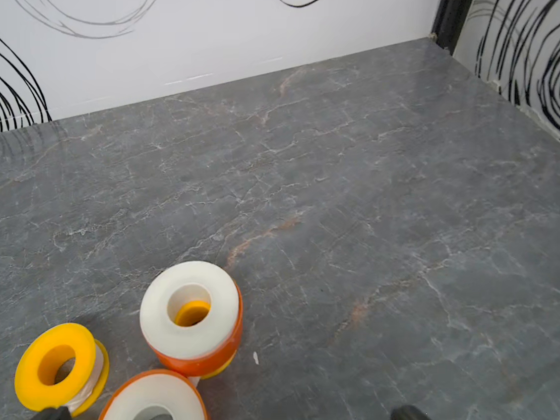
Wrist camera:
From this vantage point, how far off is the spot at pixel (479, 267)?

Looks like 28.9 cm.

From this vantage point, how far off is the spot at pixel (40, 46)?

Looks like 42.2 cm.

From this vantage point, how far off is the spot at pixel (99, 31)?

Looks like 43.3 cm.

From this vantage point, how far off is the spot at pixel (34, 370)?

Looks like 20.6 cm.

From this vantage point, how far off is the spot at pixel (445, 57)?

Looks like 50.5 cm.

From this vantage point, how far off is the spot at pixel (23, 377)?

Looks like 20.1 cm.

